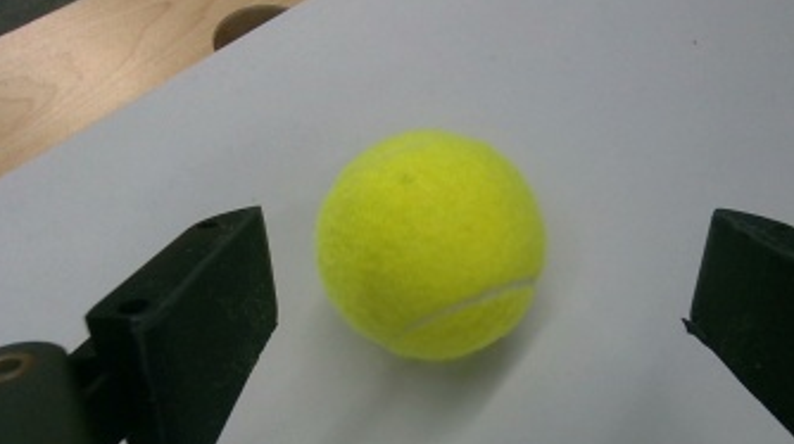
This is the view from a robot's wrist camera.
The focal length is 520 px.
Q1. Please tell me whether the white table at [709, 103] or the tennis ball is farther from the camera. Format: JSON
A1. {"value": "white table"}

Q2. Determine whether the tennis ball is wider than 6.1 inches. Format: JSON
A2. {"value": false}

Q3. Taking depth into account, what's the distance between the white table and the tennis ball at [429, 243]? In inches, please. Format: JSON
A3. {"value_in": 7}

